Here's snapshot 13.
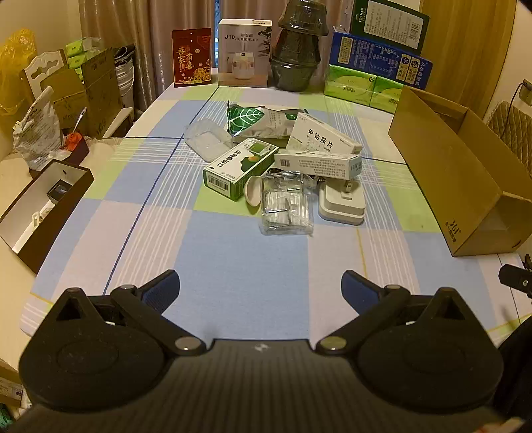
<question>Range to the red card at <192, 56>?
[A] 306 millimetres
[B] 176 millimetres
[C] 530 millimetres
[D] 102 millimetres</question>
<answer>C</answer>
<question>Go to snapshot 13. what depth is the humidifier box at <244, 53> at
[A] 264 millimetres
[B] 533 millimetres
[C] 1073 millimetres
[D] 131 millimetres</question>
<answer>B</answer>
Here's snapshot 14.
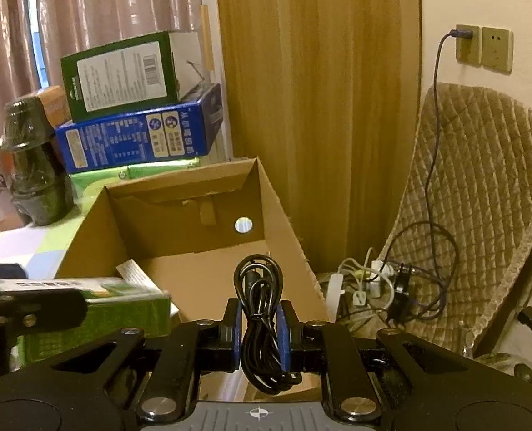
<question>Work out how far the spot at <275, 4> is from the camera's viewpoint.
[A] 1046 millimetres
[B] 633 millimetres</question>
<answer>B</answer>
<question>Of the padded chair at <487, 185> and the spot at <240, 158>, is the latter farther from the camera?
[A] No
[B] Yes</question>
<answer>B</answer>
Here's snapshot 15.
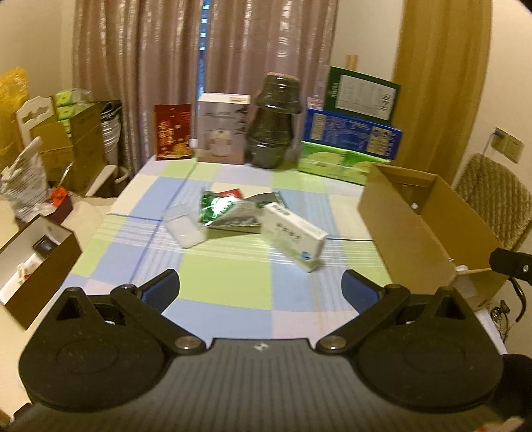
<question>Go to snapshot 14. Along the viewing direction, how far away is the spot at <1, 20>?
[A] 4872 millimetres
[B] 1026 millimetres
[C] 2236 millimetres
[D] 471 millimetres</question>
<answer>B</answer>
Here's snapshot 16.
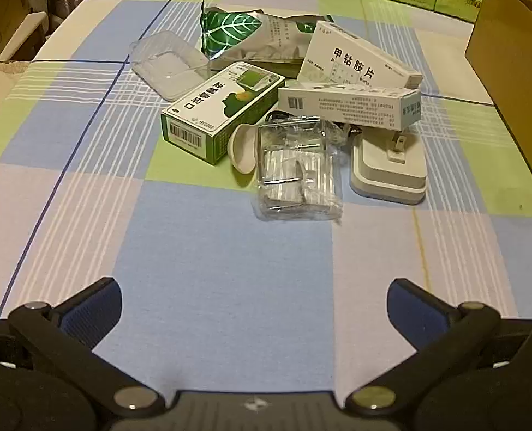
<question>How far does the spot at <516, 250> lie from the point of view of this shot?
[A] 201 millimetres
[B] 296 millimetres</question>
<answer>B</answer>
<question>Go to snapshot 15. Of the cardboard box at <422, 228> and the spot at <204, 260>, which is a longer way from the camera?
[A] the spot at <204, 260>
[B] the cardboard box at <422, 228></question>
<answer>A</answer>
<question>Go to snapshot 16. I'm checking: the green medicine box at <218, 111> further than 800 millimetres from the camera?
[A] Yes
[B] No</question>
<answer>B</answer>
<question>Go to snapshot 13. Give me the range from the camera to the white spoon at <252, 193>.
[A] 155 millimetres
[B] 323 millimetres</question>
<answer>B</answer>
